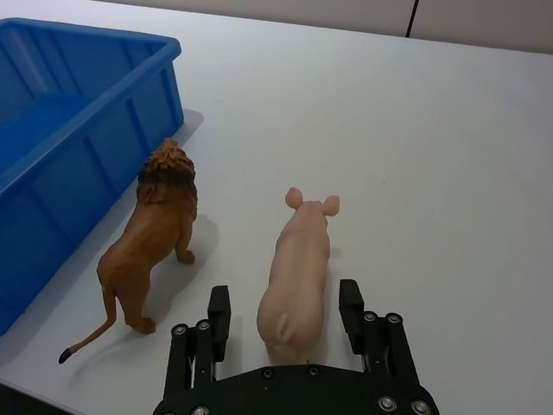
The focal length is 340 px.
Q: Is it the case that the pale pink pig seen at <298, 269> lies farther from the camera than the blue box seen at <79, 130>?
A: no
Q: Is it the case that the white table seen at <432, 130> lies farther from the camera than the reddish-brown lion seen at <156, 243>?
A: yes
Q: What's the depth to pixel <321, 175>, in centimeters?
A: I'd estimate 27.1 cm.
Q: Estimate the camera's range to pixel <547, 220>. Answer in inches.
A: 9.3 in or so.
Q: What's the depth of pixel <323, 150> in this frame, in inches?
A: Depth: 11.5 in.
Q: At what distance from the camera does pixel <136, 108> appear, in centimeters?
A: I'd estimate 24.2 cm.
